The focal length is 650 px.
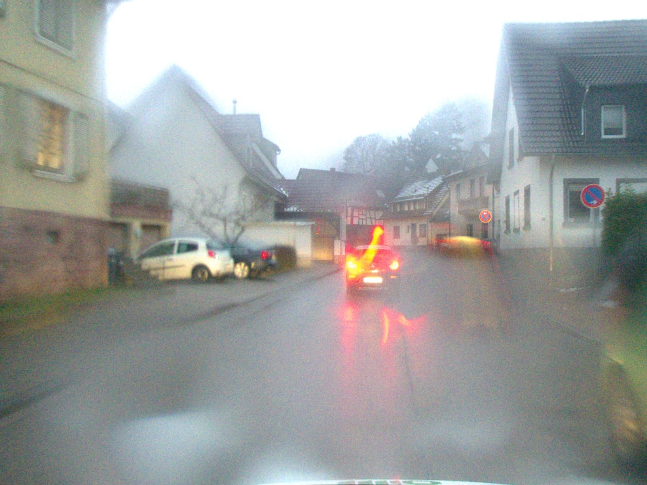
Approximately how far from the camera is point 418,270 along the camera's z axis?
18.5m

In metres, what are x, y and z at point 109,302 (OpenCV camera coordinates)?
(-4.43, 1.18, 13.78)

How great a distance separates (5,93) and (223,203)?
20983 millimetres

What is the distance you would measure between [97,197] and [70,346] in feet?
27.1

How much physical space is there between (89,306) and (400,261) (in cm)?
903

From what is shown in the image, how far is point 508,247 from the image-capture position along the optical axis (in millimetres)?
30222

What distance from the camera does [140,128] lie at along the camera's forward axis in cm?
3445

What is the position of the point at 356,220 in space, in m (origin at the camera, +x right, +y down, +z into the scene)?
(4.04, -2.61, 79.72)

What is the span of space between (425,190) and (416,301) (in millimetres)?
55812

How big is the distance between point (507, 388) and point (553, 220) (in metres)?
16.9

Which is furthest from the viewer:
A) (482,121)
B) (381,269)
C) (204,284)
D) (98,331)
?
(482,121)

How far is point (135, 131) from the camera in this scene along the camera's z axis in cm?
3447

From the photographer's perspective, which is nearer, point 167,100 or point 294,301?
point 294,301

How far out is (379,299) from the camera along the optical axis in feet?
60.9

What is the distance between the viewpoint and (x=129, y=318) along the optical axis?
11.9 meters

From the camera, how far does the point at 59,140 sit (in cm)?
1555

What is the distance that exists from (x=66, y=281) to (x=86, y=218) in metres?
1.69

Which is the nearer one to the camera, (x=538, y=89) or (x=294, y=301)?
(x=294, y=301)

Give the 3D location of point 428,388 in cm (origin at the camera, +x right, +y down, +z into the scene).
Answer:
(114, 151, 705)

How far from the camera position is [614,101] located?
74.0ft

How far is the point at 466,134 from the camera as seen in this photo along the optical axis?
32737 millimetres

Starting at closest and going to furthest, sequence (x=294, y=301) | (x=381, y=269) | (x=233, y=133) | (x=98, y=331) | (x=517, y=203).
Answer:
1. (x=98, y=331)
2. (x=294, y=301)
3. (x=381, y=269)
4. (x=517, y=203)
5. (x=233, y=133)

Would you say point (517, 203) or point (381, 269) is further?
point (517, 203)
